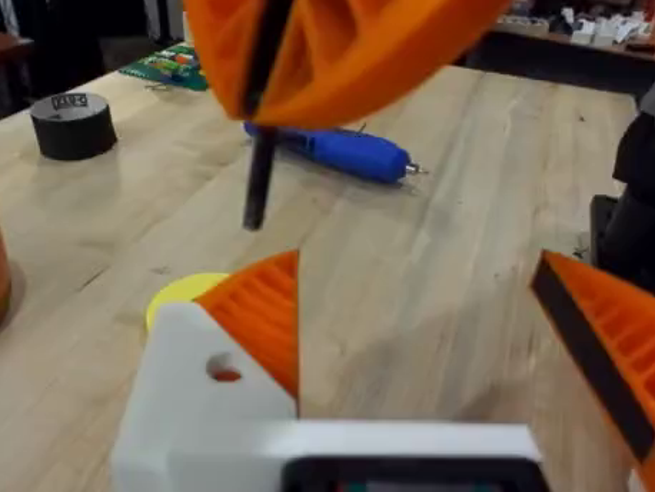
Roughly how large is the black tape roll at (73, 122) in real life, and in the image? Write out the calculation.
Physical span ≈ 8.3 cm
Edge pixels: (35, 135), (110, 116)
Apparent span = √((110 - 35)² + (135 - 116)²) = 77 px
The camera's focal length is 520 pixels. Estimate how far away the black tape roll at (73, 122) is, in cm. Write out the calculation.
Depth = focal length · physical span / apparent span = 520 · 8.3 / 77 = 56.1 cm
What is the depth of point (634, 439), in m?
0.122
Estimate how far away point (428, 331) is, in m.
0.394
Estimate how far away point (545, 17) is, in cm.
174.7
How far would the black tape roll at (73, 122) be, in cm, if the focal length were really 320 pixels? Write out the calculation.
Depth = focal length · physical span / apparent span = 320 · 8.3 / 77 = 34.5 cm
